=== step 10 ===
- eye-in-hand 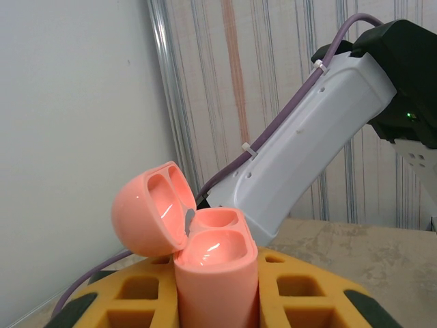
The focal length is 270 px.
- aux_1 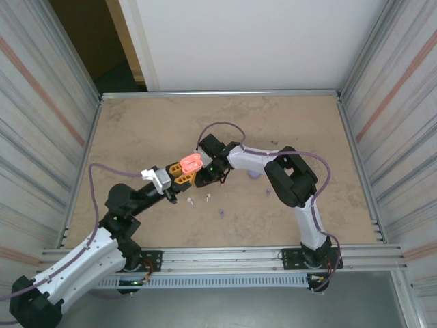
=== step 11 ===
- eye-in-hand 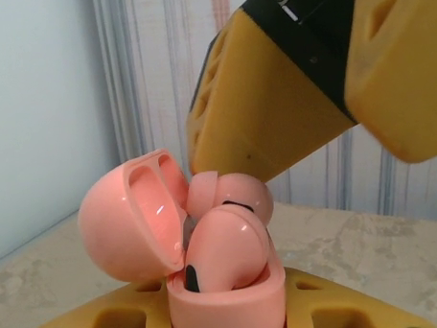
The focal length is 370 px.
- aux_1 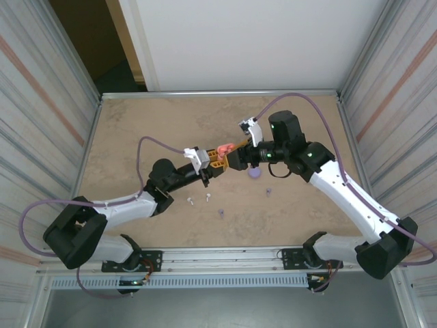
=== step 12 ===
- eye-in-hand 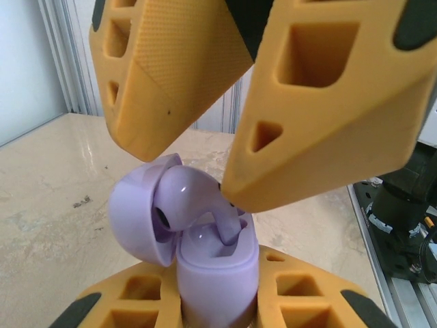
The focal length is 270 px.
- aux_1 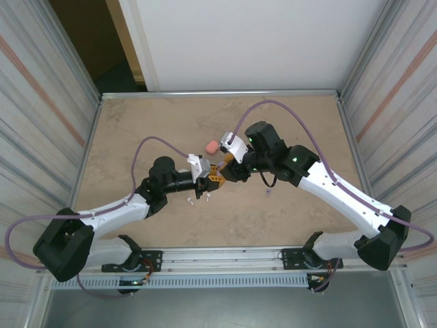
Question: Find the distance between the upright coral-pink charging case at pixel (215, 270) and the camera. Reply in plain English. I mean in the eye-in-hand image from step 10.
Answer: About 5.8 cm.

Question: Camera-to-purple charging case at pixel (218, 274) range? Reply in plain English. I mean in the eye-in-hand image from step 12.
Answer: Around 5.5 cm.

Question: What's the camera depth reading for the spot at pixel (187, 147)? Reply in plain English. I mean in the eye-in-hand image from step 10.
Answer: Maybe 98.0 cm.

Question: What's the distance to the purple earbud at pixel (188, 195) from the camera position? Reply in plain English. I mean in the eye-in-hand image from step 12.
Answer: That's 6.0 cm.

